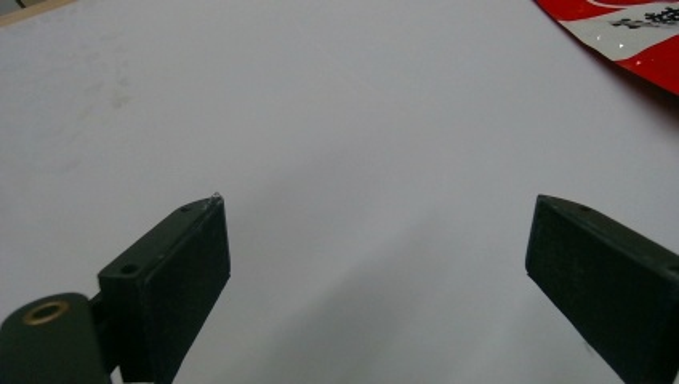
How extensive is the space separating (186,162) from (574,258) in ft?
0.60

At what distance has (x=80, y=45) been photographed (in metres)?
0.28

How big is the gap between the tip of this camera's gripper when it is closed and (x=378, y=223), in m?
0.05

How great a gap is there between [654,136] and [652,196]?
40 mm

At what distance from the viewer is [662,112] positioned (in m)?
0.19

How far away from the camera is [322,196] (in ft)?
0.57

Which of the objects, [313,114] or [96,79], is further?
[96,79]

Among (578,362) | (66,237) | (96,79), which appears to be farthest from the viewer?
(96,79)

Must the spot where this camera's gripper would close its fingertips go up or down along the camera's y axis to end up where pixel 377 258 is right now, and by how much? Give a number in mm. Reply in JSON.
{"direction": "down", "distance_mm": 23}

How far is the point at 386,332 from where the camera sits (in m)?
0.13

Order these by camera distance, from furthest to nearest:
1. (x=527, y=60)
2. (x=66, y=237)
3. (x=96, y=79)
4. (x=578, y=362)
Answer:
(x=96, y=79) → (x=527, y=60) → (x=66, y=237) → (x=578, y=362)

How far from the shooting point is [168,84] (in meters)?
0.24

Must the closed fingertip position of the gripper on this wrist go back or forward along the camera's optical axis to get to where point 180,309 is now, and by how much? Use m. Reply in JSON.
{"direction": "back", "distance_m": 0.042}

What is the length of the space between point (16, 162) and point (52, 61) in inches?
4.32

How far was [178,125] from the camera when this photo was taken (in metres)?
0.21

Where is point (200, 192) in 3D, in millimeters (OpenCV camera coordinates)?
(-72, 1, 180)

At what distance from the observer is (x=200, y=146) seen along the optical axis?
0.20 meters

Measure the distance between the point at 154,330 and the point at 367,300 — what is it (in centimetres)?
9.3

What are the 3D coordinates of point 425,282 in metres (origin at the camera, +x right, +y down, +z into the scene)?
(0.036, 0.038, 0.143)

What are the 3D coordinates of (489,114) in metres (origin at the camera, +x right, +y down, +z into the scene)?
(0.086, -0.044, 0.197)

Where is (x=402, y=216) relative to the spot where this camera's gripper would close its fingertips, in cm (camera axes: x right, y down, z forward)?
(1.9, 0.5, 5.0)

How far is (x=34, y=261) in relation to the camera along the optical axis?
16.4cm

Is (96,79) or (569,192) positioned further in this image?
(96,79)

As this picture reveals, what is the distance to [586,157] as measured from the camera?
0.569ft

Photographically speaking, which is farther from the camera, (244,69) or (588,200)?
(244,69)

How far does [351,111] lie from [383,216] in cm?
7.6

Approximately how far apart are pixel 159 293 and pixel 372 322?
9.2cm
